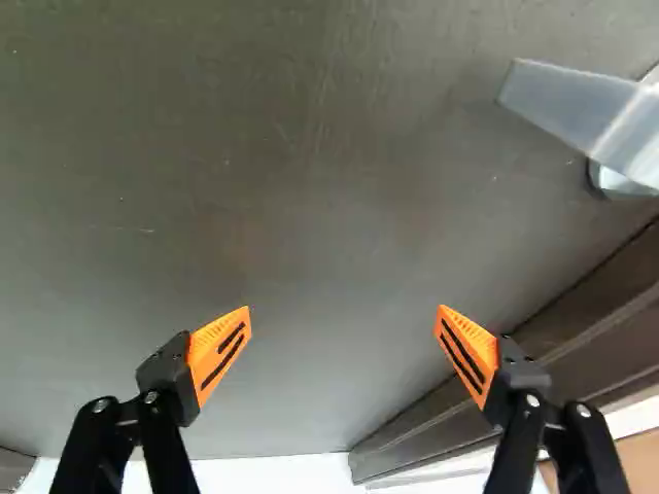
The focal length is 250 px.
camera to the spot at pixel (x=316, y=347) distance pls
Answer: 25.6 centimetres
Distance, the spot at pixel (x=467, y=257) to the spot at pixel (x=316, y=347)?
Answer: 16.9 centimetres
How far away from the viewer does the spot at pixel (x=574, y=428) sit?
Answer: 9.3 centimetres
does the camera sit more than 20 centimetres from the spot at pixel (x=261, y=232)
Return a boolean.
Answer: False
